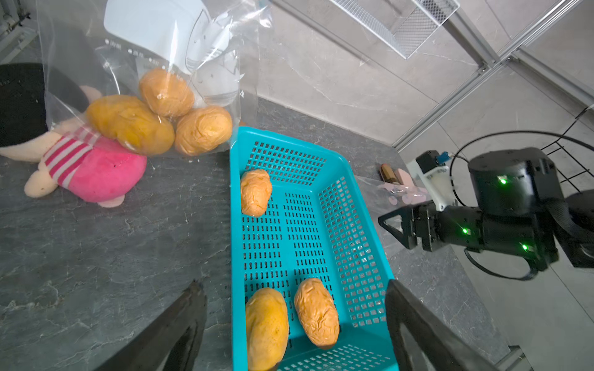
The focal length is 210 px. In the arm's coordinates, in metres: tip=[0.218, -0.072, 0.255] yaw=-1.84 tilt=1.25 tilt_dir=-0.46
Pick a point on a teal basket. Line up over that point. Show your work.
Teal basket: pixel (312, 237)
Going straight down, the gripper lands at: (198, 345)
Gap right in the image: about 0.172 m
Gap up in the image: about 0.171 m
Image right, in the arm's axes = (cos(yaw), sin(yaw)) = (cos(-1.84), sin(-1.84)) = (-0.266, -0.964)
Image up, in the arm's axes = (-sin(yaw), cos(yaw)) = (0.964, -0.266)
Move = gap right * image right + gap up * image up = 0.172 * (-0.266, -0.964) + 0.171 * (0.964, -0.266) = (0.119, -0.211) m
Target = tip + move = (0.218, -0.072) + (0.119, -0.211) = (0.337, -0.283) m
Length of the move = sqrt(0.119^2 + (-0.211)^2) = 0.242 m
Lined up to begin with (within 0.02 m)? 0.242 >= 0.02, so no
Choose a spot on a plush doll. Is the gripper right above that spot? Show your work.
Plush doll: pixel (85, 164)
Going straight down, the gripper lands at: (198, 345)
Gap right in the image: about -0.182 m
Gap up in the image: about 0.148 m
Image right, in the arm's axes = (cos(yaw), sin(yaw)) = (cos(-1.84), sin(-1.84)) = (-0.266, -0.964)
Image up, in the arm's axes = (-sin(yaw), cos(yaw)) = (0.964, -0.266)
Move = gap right * image right + gap up * image up = -0.182 * (-0.266, -0.964) + 0.148 * (0.964, -0.266) = (0.191, 0.136) m
Target = tip + move = (0.218, -0.072) + (0.191, 0.136) = (0.409, 0.064) m
Length of the move = sqrt(0.191^2 + 0.136^2) = 0.234 m
Lined up (within 0.02 m)? 0.234 >= 0.02, so no
